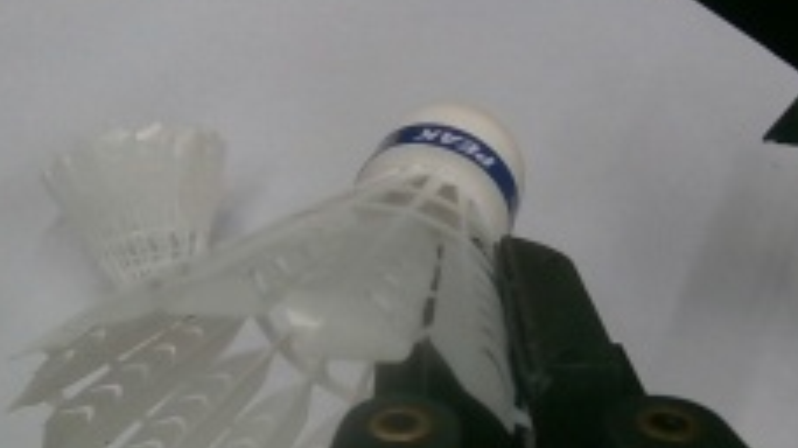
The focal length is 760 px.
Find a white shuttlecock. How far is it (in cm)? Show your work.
Pixel: (134, 180)
Endpoints: (80, 229), (220, 159)
Size in the image = sqrt((220 - 80)**2 + (229 - 159)**2) = 157 px
True size ~ 5.2 cm
Distance = focal length * true size / size in the image = 760 * 5.2 / 157 = 25.2 cm
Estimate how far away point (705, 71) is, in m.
0.43
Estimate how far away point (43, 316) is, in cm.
26.7
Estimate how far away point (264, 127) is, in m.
0.33
